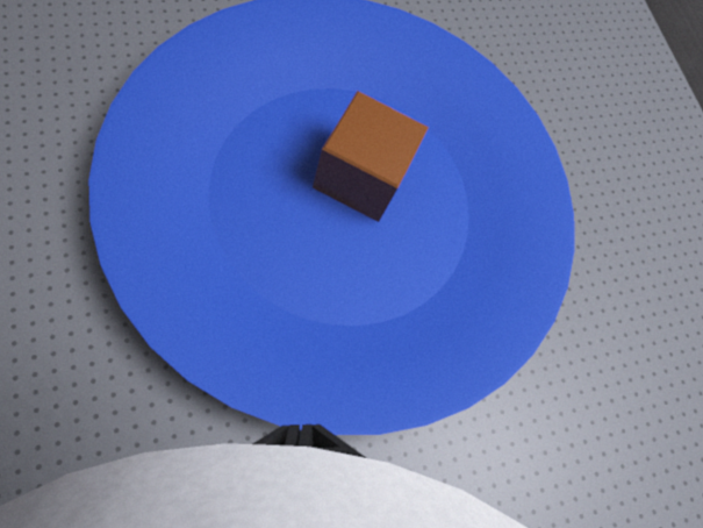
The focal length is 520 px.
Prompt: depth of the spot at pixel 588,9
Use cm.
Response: 39.6 centimetres

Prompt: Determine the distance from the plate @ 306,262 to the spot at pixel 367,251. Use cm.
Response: 3.5 centimetres

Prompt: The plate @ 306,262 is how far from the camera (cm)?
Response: 27.7 centimetres

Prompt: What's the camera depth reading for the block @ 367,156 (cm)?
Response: 25.8 centimetres

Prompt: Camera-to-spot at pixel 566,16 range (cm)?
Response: 38.9 centimetres

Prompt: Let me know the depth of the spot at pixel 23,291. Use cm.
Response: 24.9 centimetres

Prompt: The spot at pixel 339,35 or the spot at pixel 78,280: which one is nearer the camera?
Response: the spot at pixel 78,280

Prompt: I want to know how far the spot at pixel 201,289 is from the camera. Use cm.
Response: 25.5 centimetres

